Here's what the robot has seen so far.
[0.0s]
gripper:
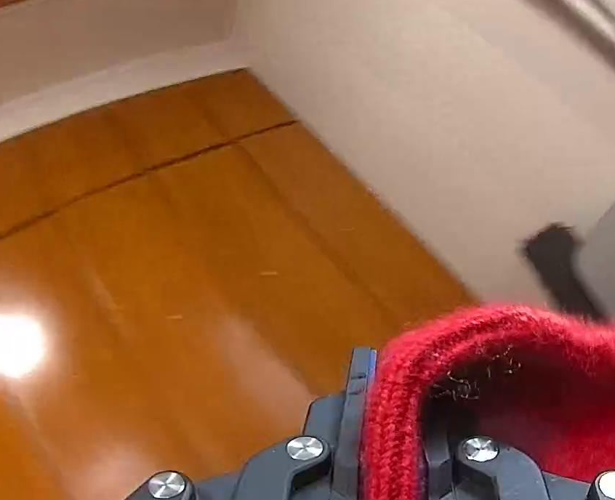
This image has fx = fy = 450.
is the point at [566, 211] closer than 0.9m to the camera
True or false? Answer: false
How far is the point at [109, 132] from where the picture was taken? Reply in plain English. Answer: Maybe 1.60m.
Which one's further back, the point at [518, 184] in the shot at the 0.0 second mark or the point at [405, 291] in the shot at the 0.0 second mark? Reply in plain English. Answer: The point at [405, 291] in the shot at the 0.0 second mark is deeper.
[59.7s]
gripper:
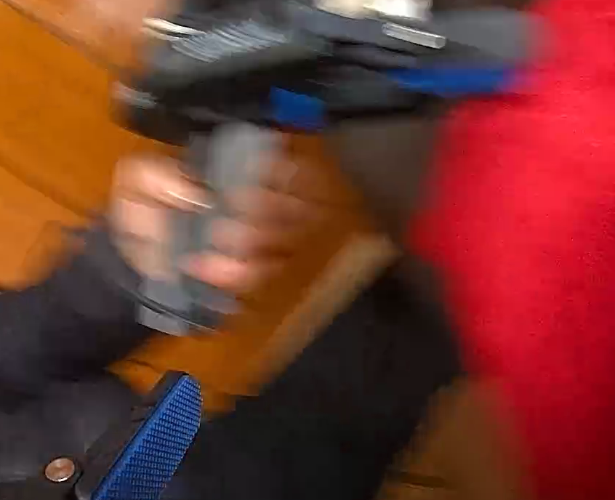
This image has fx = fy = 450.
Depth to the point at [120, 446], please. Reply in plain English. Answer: Around 0.08m.
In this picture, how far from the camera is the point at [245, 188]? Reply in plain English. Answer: 0.20m.
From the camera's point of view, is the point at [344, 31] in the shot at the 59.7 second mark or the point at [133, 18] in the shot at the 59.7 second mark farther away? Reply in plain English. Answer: The point at [133, 18] in the shot at the 59.7 second mark is further away.
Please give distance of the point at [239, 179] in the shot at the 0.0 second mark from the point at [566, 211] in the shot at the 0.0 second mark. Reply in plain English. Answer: Close to 1.12m.
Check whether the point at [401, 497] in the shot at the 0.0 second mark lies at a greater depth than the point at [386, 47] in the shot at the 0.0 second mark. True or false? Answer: false
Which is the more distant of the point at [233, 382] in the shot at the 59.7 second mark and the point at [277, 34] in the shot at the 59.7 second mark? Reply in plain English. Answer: Probably the point at [233, 382] in the shot at the 59.7 second mark.
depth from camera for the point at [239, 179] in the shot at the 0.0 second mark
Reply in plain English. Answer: Approximately 1.63m.
